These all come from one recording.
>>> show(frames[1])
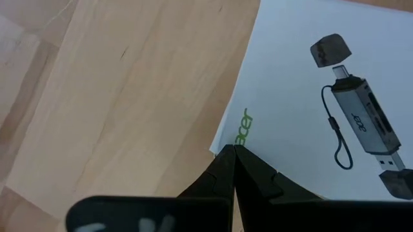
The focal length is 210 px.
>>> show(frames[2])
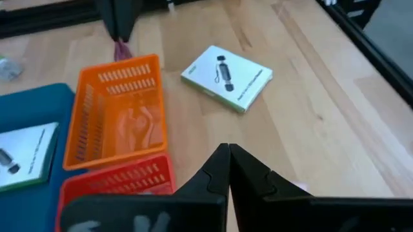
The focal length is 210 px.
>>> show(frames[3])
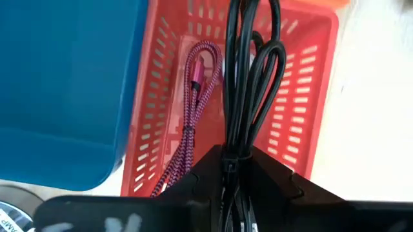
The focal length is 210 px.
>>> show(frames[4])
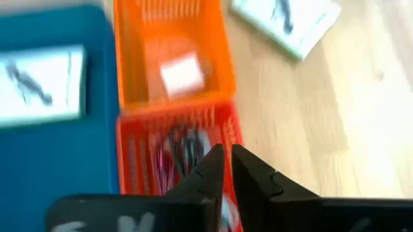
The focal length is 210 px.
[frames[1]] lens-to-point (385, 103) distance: 89 millimetres
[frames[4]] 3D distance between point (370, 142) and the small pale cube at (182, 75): 228 millimetres
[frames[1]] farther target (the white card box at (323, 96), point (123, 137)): point (123, 137)
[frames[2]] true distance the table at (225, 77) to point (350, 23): 262 millimetres
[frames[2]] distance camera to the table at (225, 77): 316 millimetres
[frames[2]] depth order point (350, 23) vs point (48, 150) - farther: point (350, 23)
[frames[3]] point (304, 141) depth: 133 millimetres
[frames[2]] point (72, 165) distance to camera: 222 millimetres
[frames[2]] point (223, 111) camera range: 301 millimetres
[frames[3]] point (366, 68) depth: 184 millimetres
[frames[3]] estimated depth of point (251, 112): 89 millimetres
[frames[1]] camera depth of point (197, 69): 105 millimetres
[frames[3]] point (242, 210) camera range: 93 millimetres
